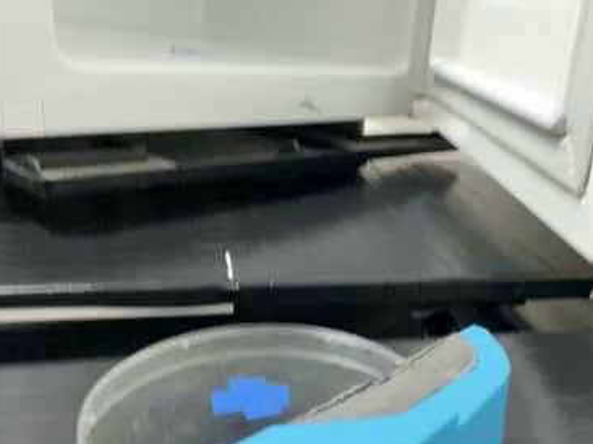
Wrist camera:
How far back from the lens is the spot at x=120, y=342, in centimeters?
about 30.3 cm
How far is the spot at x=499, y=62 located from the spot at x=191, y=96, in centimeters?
about 17.5 cm
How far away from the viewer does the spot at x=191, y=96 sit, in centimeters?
about 42.3 cm
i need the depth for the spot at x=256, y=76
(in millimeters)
about 449 mm
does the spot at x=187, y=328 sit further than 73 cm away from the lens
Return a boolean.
false
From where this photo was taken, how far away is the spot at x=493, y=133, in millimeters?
about 364 mm
